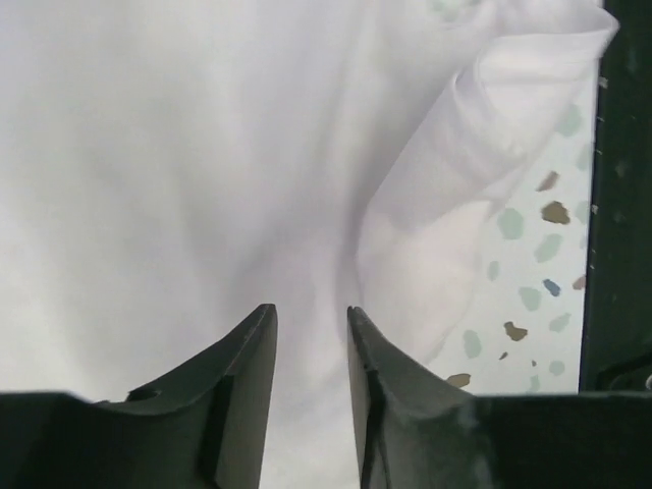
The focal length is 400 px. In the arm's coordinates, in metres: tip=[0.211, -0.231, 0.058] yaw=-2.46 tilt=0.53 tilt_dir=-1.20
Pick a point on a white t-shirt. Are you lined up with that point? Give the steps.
White t-shirt: at (214, 158)
Spot straight below the gripper: (296, 265)
Error right in the picture ≈ -0.034 m
Error up in the picture ≈ 0.051 m
Picture right, in the arm's axes = (cos(yaw), sin(yaw)) = (cos(-2.46), sin(-2.46)) = (-0.777, -0.630)
Picture up, in the arm's axes = (-sin(yaw), cos(yaw)) = (0.630, -0.777)
Move = error right · picture right + error up · picture up = -0.034 · (-0.777, -0.630) + 0.051 · (0.630, -0.777) = (0.059, -0.018) m
Goal = tip + move = (0.211, -0.231) + (0.059, -0.018) = (0.270, -0.249) m
Distance to move = √(0.059² + (-0.018)²) = 0.062 m
Lined up (within 0.02 m)? 0.062 ≥ 0.02, so no
